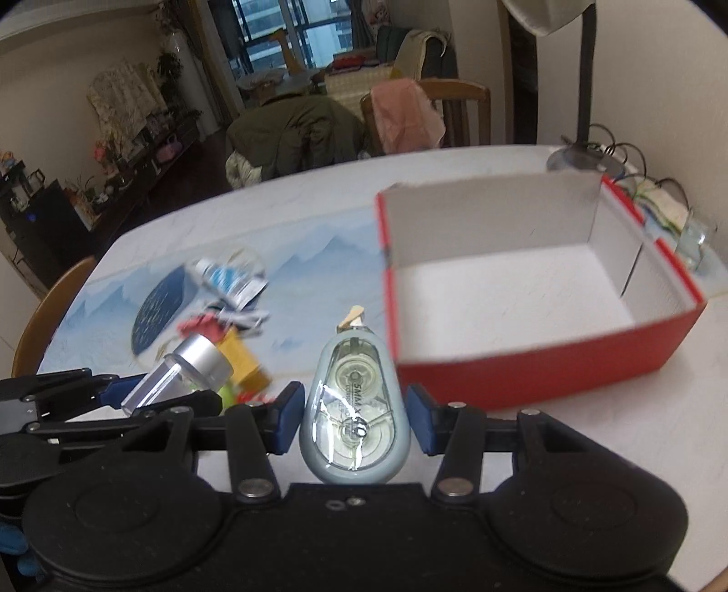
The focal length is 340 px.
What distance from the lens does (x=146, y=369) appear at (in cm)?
41.3

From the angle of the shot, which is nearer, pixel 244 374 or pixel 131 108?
pixel 244 374

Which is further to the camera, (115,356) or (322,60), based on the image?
(322,60)

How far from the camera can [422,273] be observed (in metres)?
0.41

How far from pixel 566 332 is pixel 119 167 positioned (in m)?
3.77

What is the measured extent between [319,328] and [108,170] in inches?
136.94

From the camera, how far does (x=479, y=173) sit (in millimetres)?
545

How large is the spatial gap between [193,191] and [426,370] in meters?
3.35

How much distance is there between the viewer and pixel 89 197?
2.25 metres

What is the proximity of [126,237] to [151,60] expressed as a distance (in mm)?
4208

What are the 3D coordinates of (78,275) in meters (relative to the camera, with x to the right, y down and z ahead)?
(-0.750, -0.099, 0.681)

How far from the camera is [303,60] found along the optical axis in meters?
3.77

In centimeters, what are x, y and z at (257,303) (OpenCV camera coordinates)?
(-13.4, -1.1, 44.4)

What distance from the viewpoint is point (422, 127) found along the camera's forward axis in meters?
1.07

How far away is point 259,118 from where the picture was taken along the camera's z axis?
1.17 m

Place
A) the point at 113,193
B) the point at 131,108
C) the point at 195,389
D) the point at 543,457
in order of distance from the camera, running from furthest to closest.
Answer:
1. the point at 131,108
2. the point at 113,193
3. the point at 195,389
4. the point at 543,457

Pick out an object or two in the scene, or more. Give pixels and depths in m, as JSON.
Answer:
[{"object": "grey-blue correction tape dispenser", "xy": [355, 410], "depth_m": 0.134}, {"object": "red box", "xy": [546, 378], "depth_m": 0.227}]

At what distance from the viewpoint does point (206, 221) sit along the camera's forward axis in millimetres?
648
